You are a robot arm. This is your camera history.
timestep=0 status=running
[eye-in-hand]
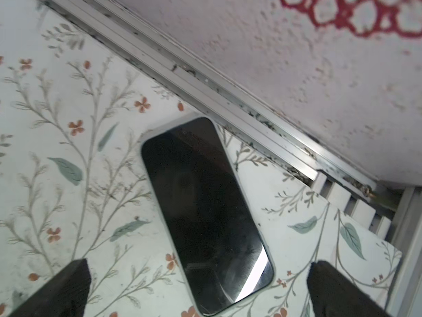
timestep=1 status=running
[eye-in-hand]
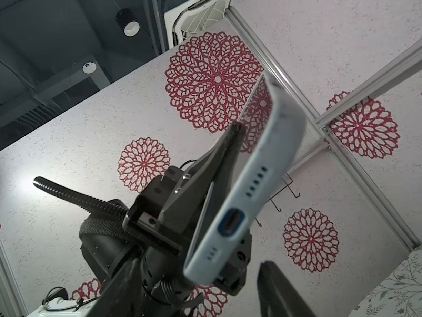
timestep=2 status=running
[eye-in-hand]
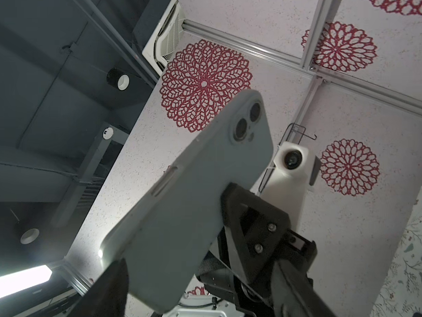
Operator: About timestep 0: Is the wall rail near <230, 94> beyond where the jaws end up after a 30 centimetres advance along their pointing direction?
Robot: no
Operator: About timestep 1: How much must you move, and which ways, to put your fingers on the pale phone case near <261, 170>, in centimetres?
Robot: right: 1.8 centimetres, then up: 5.0 centimetres, then back: 0.5 centimetres
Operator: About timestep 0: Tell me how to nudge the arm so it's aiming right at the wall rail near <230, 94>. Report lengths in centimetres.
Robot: right: 3.8 centimetres, then up: 0.9 centimetres
